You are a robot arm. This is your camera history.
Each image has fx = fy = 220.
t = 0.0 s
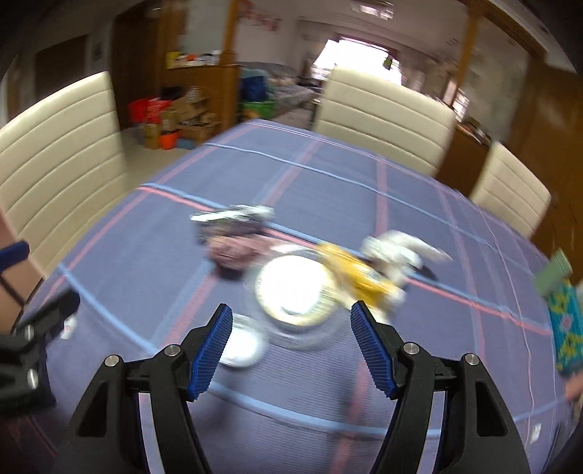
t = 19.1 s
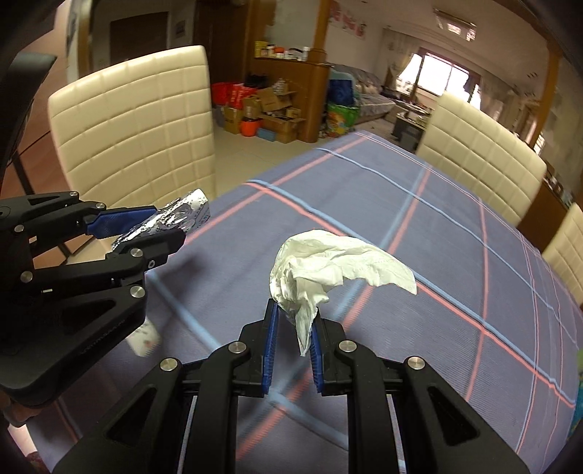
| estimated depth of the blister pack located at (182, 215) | 13.8 centimetres. |
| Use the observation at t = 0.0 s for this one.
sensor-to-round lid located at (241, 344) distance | 15.1 centimetres. |
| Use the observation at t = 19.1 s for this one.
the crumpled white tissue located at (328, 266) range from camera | 11.0 centimetres. |
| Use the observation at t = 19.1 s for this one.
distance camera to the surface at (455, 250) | 24.3 centimetres. |
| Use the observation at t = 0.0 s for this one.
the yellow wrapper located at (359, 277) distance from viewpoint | 18.5 centimetres. |
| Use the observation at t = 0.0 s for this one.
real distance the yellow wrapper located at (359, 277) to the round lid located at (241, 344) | 11.0 centimetres. |
